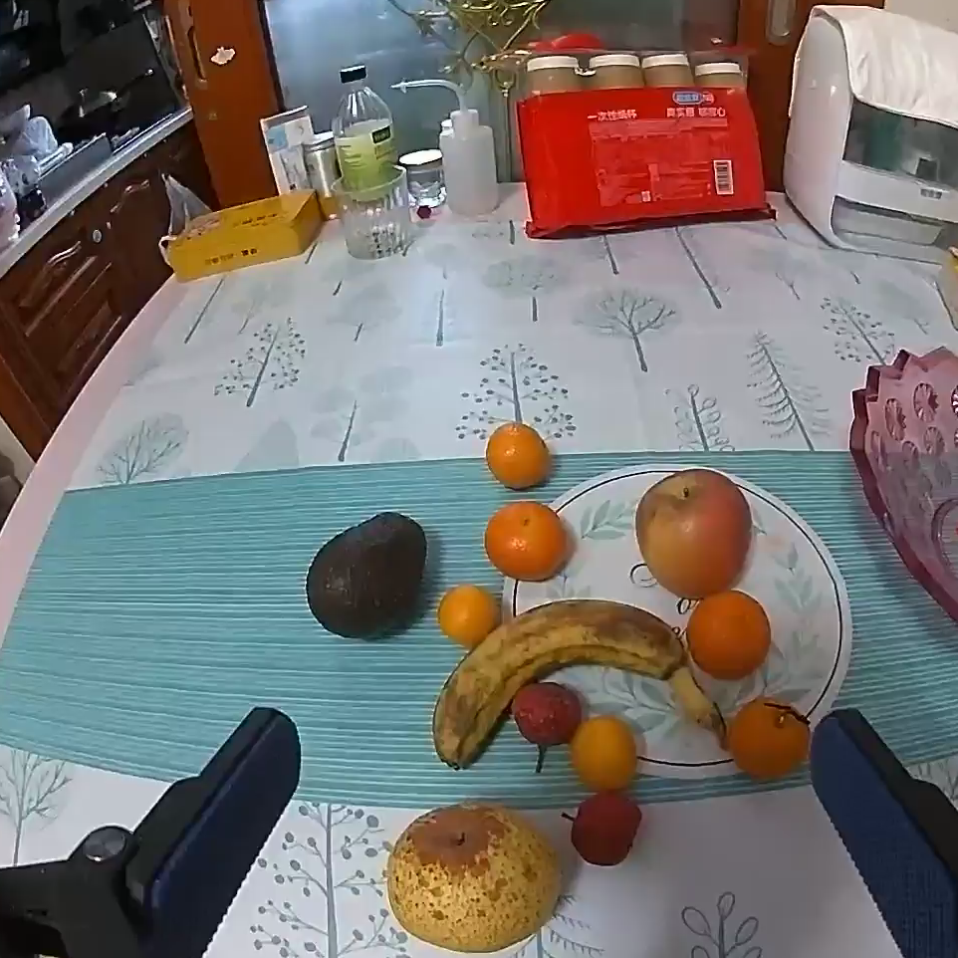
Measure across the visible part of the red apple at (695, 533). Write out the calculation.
Actual size ≈ 6.4 cm
Edge pixels: (640, 552), (750, 515)
Size in the image = √((750 − 640)² + (552 − 515)²) = 116 px
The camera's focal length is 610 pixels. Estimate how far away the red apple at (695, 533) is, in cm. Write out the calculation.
Distance = focal length × actual size / size in the image = 610 × 6.4 / 116 = 33.7 cm
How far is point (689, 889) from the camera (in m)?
0.253
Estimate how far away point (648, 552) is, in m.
0.328
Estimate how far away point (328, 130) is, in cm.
65.7
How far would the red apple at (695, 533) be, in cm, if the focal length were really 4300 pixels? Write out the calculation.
Distance = focal length × actual size / size in the image = 4300 × 6.4 / 116 = 237.2 cm
